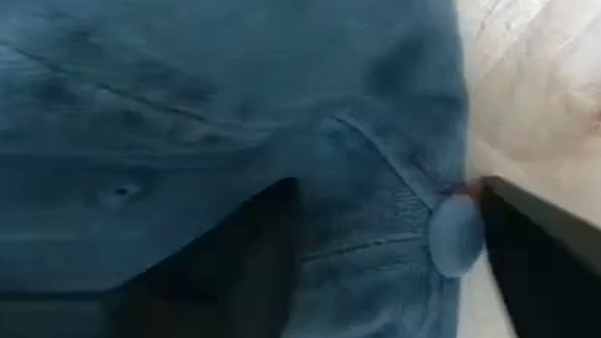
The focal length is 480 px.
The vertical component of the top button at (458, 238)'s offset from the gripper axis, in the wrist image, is 0.9cm down.
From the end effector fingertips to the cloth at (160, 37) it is 6.0cm.
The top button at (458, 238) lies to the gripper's right.
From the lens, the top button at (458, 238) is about 10.9cm away.
